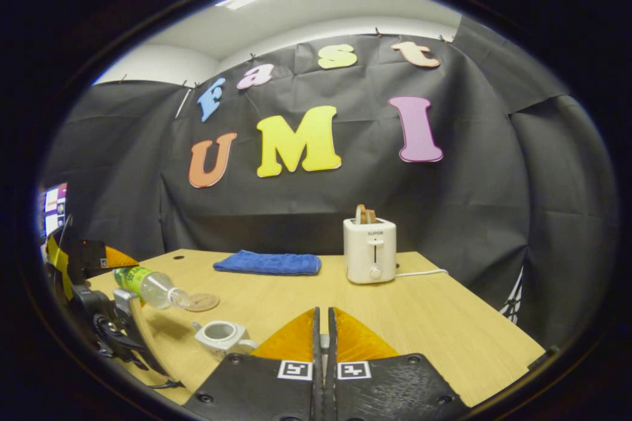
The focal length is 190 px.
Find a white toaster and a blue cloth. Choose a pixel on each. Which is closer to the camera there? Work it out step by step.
White toaster: pixel (370, 238), depth ≈ 43.9 cm
Blue cloth: pixel (248, 262), depth ≈ 59.1 cm
Comparison: 43.9 < 59.1
Closer: white toaster
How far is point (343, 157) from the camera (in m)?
0.662
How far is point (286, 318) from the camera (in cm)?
31.2
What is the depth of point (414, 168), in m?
0.589
